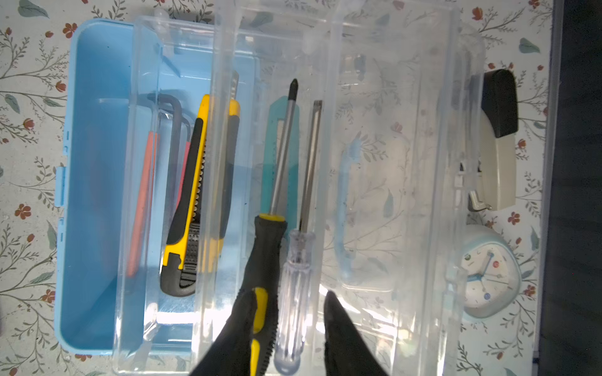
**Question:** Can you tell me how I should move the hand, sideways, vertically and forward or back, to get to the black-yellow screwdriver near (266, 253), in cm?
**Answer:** Roughly 1.1 centimetres to the left, 0.5 centimetres up and 2.4 centimetres forward.

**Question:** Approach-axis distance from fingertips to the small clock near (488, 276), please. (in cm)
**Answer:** About 11.4 centimetres, forward only.

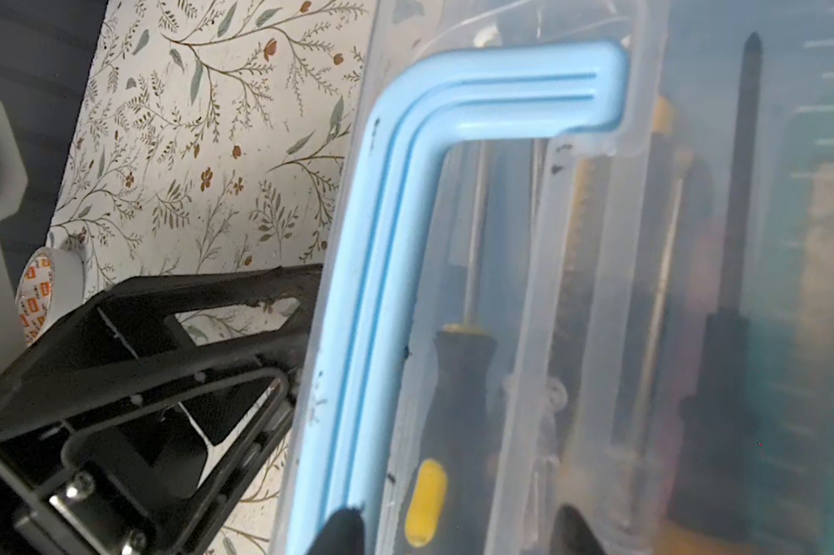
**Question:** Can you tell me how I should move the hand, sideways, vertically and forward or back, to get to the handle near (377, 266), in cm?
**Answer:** Roughly 1.5 centimetres to the left, 2.8 centimetres up and 3.6 centimetres forward.

